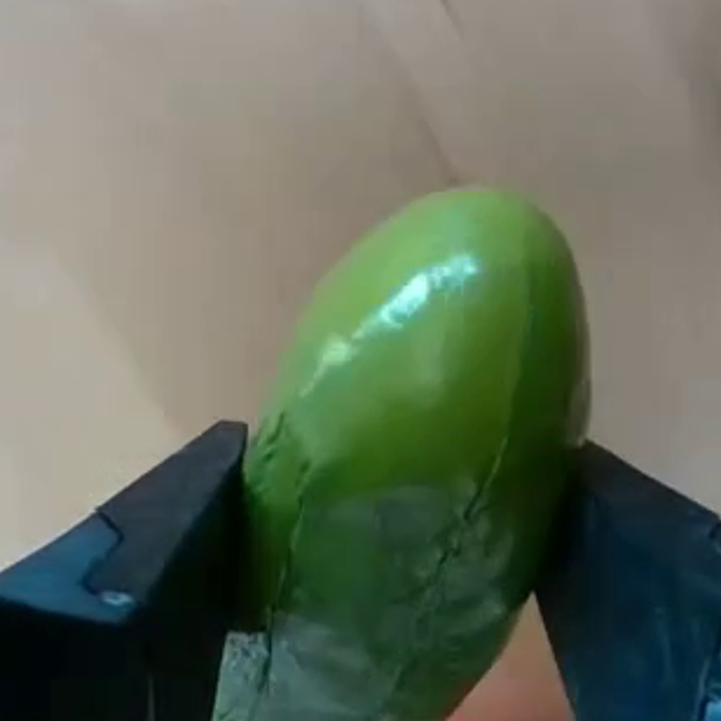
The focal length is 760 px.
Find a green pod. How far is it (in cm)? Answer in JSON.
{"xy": [420, 431], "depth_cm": 7.5}
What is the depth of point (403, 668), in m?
0.090
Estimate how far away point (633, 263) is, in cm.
16.4
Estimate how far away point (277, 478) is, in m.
0.082
